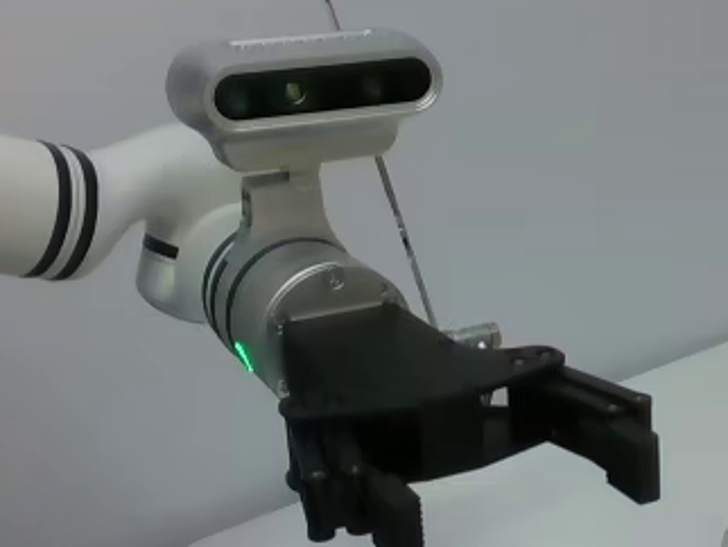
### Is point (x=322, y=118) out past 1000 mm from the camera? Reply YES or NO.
NO

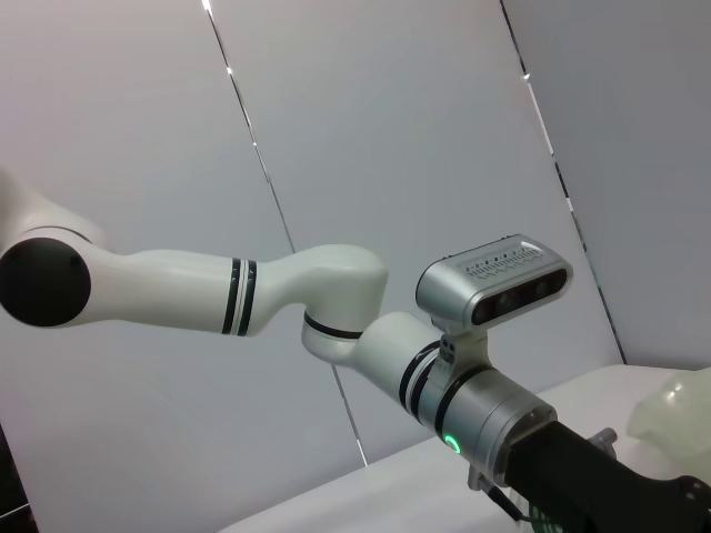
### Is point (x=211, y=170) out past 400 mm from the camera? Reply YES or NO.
YES

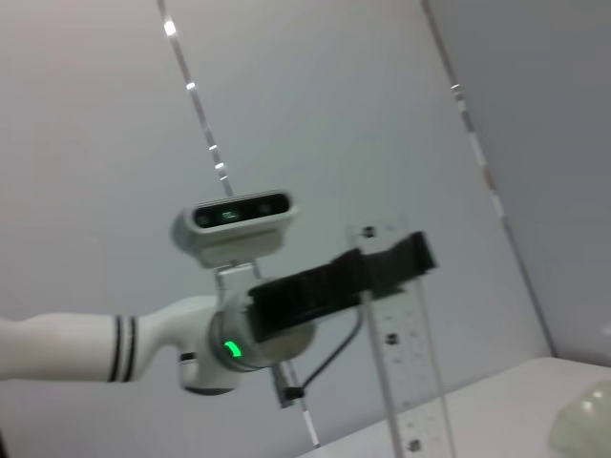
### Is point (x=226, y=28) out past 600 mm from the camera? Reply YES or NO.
YES

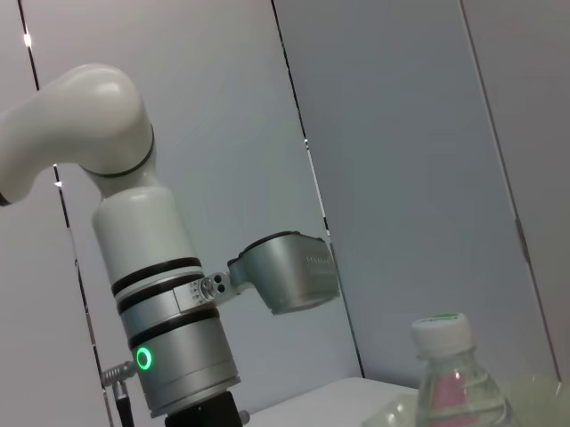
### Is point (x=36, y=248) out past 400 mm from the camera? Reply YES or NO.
YES

